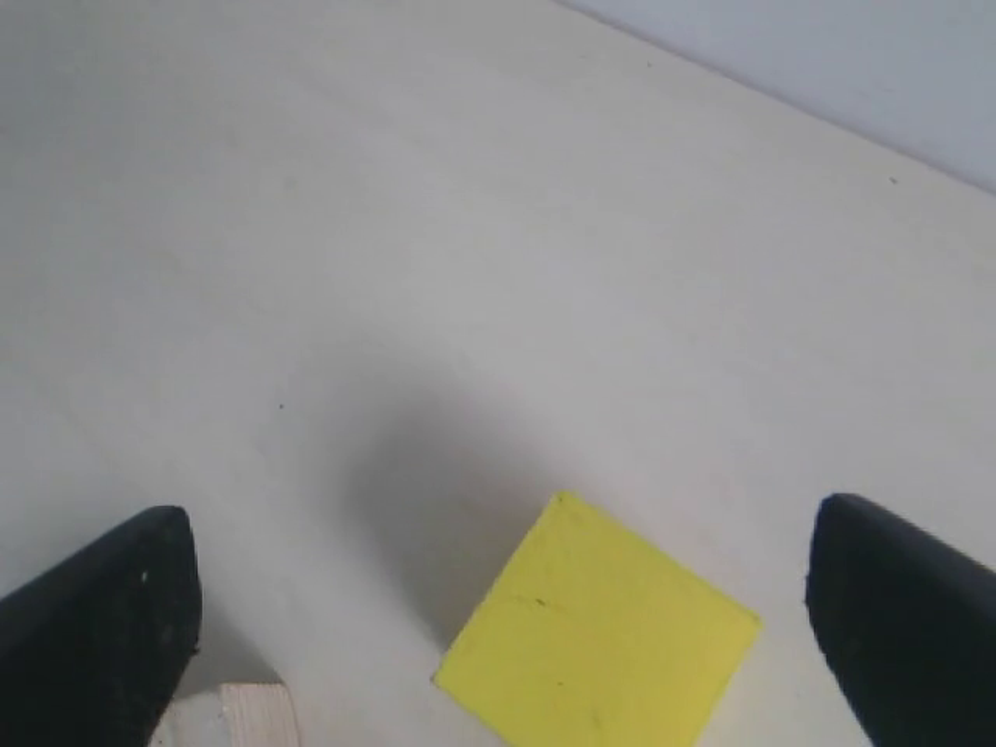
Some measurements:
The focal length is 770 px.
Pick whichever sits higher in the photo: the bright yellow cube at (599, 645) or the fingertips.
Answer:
the fingertips
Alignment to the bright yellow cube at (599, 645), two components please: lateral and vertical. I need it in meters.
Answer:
right 0.025m; down 0.065m
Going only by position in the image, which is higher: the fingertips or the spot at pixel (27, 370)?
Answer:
the spot at pixel (27, 370)
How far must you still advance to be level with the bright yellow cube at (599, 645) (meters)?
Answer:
0.053m
